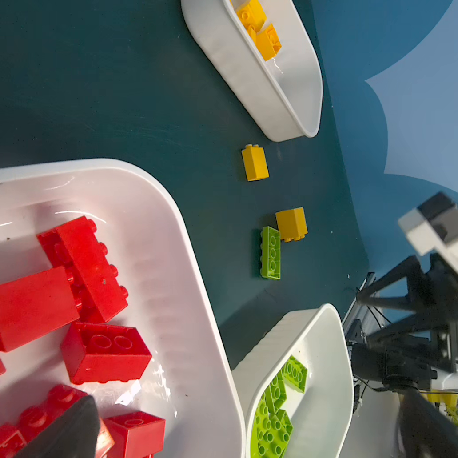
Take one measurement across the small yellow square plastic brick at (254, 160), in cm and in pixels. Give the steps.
Physical size ≈ 4.3 cm
Edge pixels: (251, 145), (258, 179)
Size in the image = √((258 − 251)² + (179 − 145)²) = 35 px
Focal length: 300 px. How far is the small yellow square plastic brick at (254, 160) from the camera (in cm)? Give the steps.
Distance = focal length × physical size / size in the image = 300 × 4.3 / 35 = 36.9 cm
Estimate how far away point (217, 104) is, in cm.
35.8
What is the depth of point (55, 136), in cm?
21.0
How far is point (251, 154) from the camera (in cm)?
38.2
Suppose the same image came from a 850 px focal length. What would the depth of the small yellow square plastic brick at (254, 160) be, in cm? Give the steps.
Distance = focal length × physical size / size in the image = 850 × 4.3 / 35 = 104.4 cm
